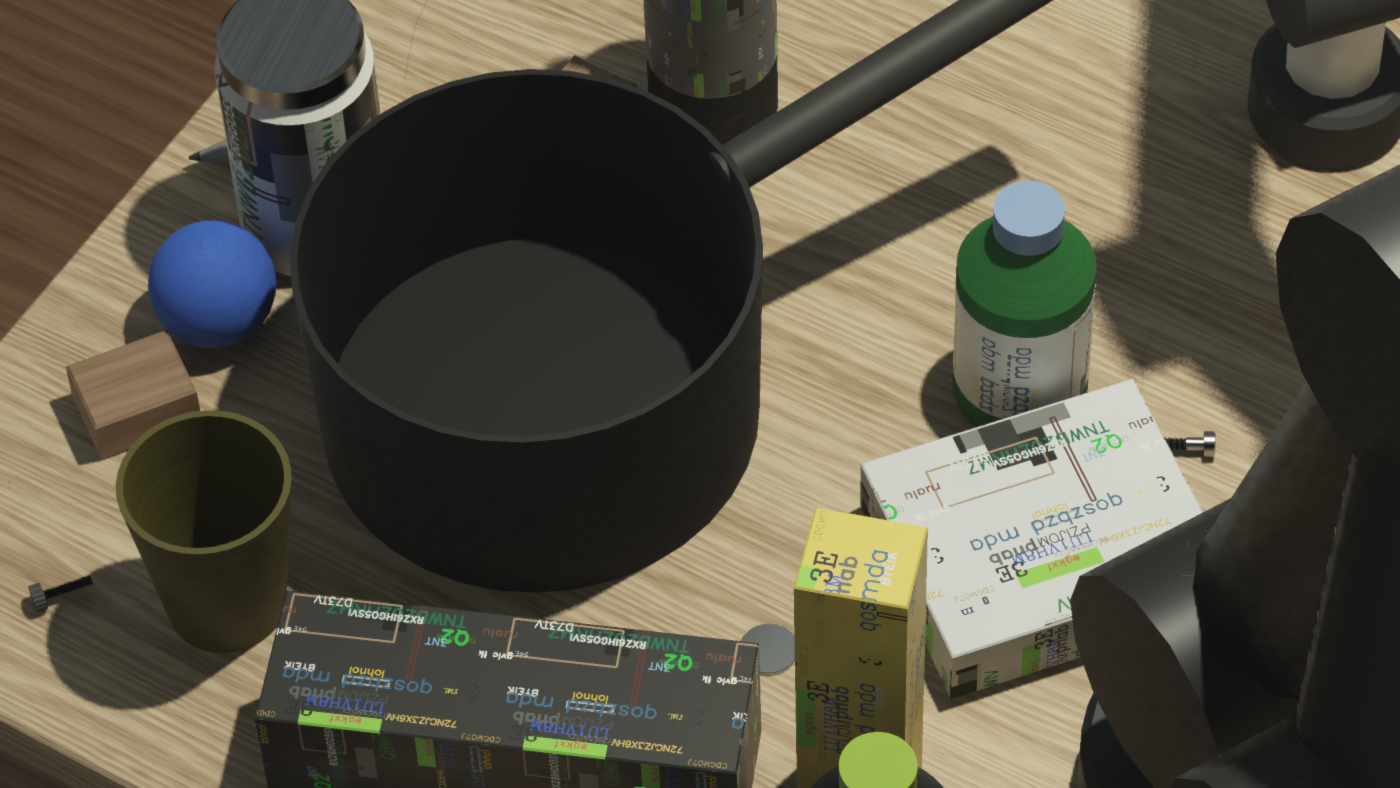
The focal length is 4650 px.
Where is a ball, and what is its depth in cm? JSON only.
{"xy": [212, 284], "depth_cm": 204.0}
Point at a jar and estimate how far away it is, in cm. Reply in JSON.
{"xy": [289, 104], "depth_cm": 200.3}
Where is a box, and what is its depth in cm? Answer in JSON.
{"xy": [858, 637], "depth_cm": 180.2}
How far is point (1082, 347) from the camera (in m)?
2.008
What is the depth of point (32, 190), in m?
3.058
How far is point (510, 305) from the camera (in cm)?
208.8
